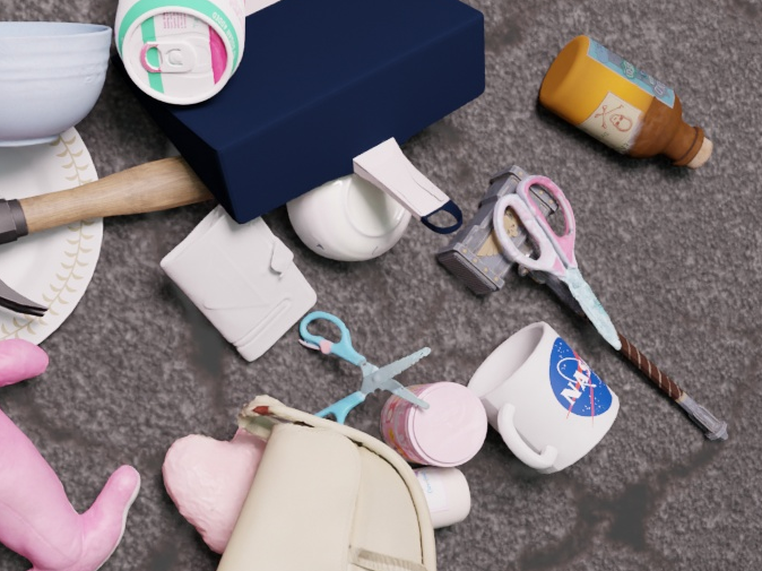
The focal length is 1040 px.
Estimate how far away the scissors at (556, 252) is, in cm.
87.2
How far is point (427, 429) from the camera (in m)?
0.808
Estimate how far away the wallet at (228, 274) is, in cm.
80.1
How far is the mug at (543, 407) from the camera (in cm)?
85.2
